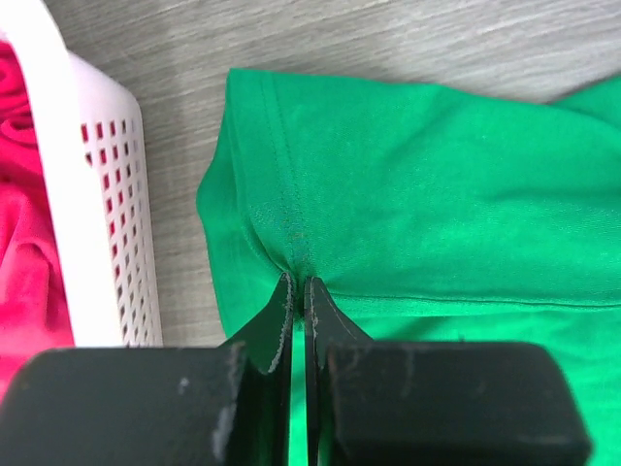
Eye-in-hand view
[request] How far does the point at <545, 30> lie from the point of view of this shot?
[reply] approximately 172 millimetres
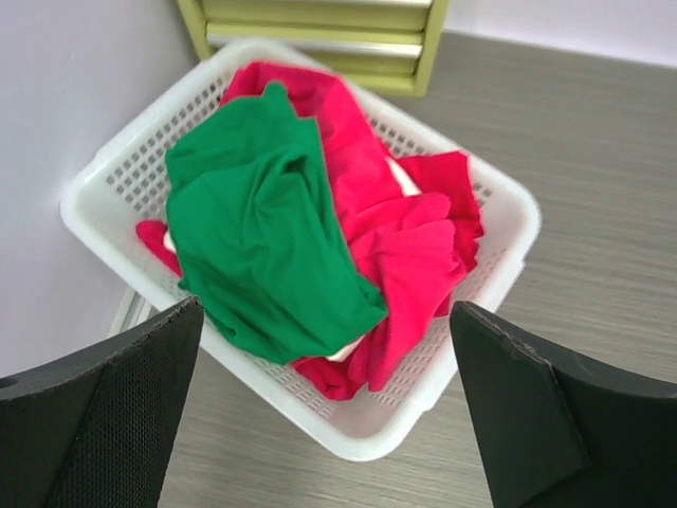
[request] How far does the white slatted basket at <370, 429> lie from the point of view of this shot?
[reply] approximately 294 millimetres
